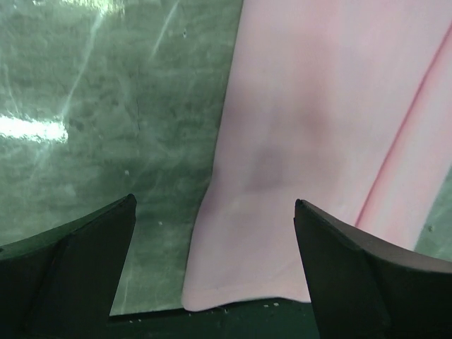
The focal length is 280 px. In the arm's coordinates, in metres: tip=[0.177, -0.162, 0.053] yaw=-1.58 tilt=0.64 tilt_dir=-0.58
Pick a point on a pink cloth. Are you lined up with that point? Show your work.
Pink cloth: pixel (325, 111)
Spot straight below the gripper: (192, 176)
Offset right in the image ≈ 0.102 m
Offset up in the image ≈ 0.040 m
Image right, in the arm's axes = (cos(yaw), sin(yaw)) = (cos(-1.58), sin(-1.58)) = (-0.009, -1.000)
Image up, in the arm's axes = (-sin(yaw), cos(yaw)) = (1.000, -0.009)
Move = offset right × image right + offset up × image up = 0.102 × (-0.009, -1.000) + 0.040 × (1.000, -0.009) = (0.039, -0.102) m
Target = tip + move = (0.177, -0.162) + (0.039, -0.102) = (0.216, -0.264) m
Distance to move = √(0.039² + (-0.102)²) = 0.109 m
Lined up (within 0.02 m)? 0.109 ≥ 0.02, so no
